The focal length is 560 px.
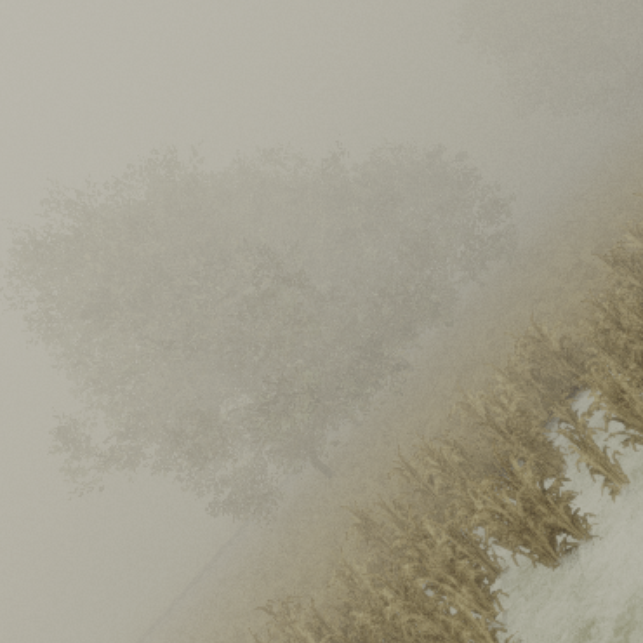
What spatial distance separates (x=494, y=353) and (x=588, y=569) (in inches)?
468

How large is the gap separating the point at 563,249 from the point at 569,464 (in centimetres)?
1569

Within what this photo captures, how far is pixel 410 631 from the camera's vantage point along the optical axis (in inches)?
338

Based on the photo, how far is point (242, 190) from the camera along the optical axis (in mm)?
30895

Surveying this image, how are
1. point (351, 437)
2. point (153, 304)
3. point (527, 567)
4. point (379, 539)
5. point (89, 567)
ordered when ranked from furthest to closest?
1. point (89, 567)
2. point (351, 437)
3. point (153, 304)
4. point (379, 539)
5. point (527, 567)

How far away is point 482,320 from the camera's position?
94.8 feet

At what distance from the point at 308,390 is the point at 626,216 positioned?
13.3 m

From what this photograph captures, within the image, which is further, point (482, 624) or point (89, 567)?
point (89, 567)

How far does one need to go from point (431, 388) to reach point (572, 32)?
1232 inches

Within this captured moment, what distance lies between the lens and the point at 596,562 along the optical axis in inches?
305

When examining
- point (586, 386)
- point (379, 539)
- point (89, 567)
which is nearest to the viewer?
point (586, 386)

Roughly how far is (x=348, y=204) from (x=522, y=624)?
24919 mm

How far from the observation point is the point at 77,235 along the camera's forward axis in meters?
20.7

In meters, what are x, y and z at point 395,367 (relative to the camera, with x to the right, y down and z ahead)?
(3.54, 2.19, 26.09)

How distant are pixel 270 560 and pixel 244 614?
3.82 m

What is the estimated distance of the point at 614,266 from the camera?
11.8 m

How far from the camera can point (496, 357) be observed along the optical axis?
1890cm

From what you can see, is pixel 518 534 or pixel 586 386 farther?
pixel 586 386

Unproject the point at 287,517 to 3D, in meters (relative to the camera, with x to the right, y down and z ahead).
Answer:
(-1.59, 9.51, 27.00)

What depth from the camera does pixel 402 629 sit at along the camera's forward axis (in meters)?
8.32

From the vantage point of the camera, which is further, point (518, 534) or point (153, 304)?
point (153, 304)
